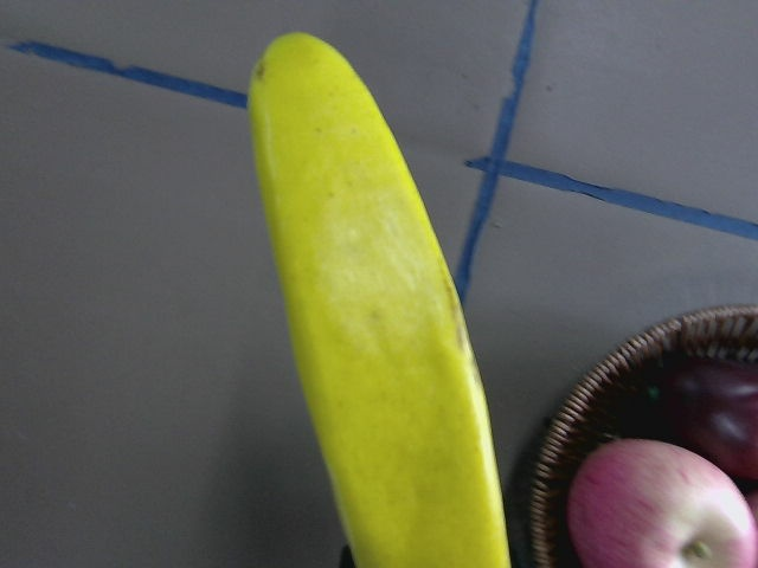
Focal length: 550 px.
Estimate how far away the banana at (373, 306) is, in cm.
12.8
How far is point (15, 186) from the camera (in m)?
0.391
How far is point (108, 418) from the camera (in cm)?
37.0
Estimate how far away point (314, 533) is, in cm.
34.8
